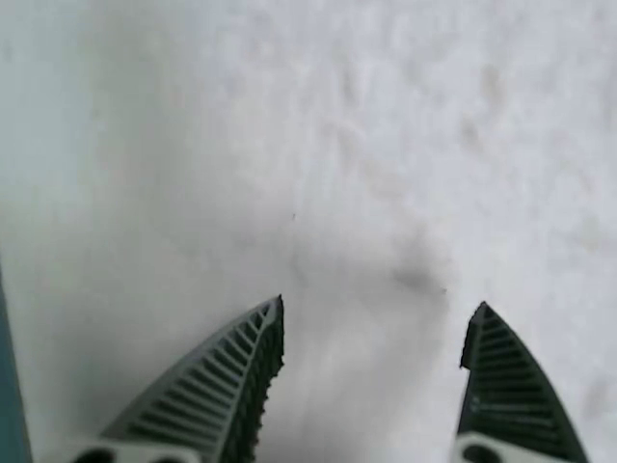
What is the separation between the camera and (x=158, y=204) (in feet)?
0.508

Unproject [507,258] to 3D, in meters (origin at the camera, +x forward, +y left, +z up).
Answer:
(0.129, -0.058, -0.007)

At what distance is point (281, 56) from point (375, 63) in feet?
0.102

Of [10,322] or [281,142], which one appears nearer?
[281,142]

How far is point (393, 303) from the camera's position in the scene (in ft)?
0.450

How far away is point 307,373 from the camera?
144mm

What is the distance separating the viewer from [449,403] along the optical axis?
134 mm

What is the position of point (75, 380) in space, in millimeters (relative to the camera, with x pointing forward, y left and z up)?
(166, 89, -56)

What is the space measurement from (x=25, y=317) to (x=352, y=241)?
131 millimetres

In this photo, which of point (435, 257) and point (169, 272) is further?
point (169, 272)

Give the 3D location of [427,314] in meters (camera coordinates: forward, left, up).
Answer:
(0.135, -0.036, -0.025)

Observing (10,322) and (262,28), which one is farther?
(10,322)

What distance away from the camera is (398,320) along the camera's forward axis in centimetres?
13.7

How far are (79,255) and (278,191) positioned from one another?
81 millimetres

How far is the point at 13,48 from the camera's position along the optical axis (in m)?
0.166

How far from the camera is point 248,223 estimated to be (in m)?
0.148

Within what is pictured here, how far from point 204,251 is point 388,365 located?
0.072 m

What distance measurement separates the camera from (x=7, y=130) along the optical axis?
16.8 centimetres

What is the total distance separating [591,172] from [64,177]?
0.176m

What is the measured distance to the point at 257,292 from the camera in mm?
148

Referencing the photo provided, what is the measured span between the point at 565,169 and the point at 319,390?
0.100 metres
